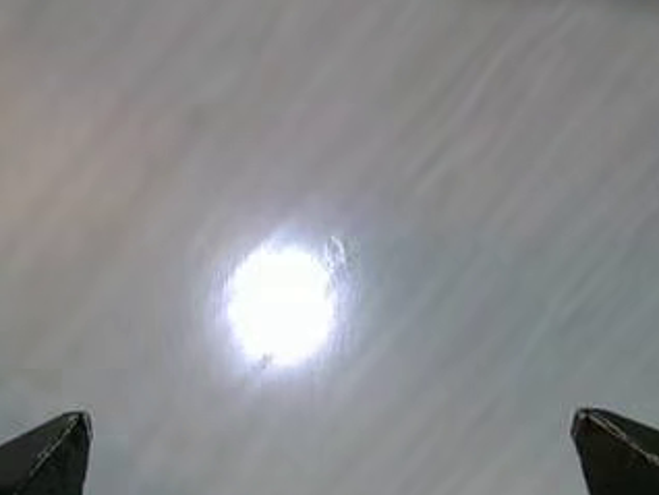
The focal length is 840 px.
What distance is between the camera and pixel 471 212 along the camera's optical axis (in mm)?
682

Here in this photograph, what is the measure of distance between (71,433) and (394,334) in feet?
1.886

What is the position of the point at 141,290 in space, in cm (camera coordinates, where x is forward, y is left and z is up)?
(61.5, 13.9, -3.2)

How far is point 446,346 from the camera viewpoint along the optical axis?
68.5 cm

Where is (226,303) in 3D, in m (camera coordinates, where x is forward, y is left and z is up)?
(0.634, 0.078, -0.043)

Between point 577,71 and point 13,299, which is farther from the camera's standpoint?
point 577,71

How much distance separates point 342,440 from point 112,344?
0.198 metres

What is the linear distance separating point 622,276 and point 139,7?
1.456ft

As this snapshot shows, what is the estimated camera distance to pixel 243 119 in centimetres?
62.8

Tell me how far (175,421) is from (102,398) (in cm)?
5.8

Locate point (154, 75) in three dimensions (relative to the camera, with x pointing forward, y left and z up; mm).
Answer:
(608, 126, 123)

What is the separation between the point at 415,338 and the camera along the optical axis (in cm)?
67.7

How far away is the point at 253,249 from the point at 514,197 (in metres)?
0.216

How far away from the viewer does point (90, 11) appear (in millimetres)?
593

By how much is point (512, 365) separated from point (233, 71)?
1.073 feet

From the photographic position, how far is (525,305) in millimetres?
701

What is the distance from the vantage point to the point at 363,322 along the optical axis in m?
0.664

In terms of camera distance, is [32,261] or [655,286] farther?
[655,286]

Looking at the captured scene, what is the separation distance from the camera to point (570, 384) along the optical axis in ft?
2.361

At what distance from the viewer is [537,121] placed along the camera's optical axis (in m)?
0.692
